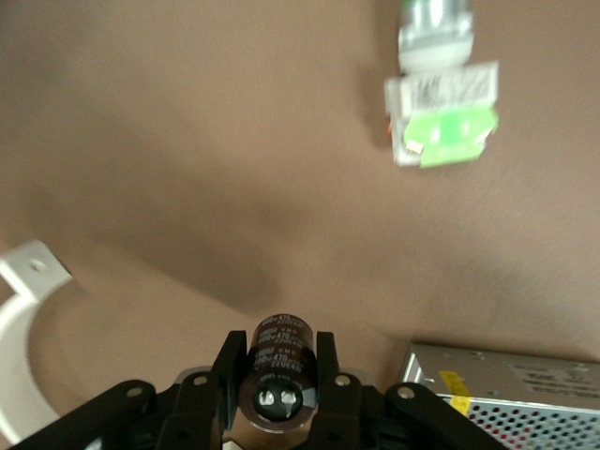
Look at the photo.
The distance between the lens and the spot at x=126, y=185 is 0.178 m.
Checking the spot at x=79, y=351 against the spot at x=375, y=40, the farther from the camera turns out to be the spot at x=79, y=351.
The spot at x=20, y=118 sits 0.166 m from the camera.
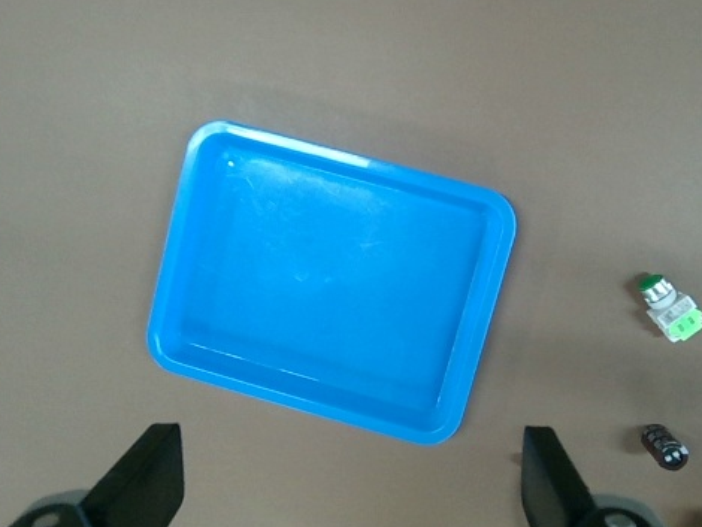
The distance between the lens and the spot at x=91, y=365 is 0.656 m.
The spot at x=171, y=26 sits 0.596 m from the camera.
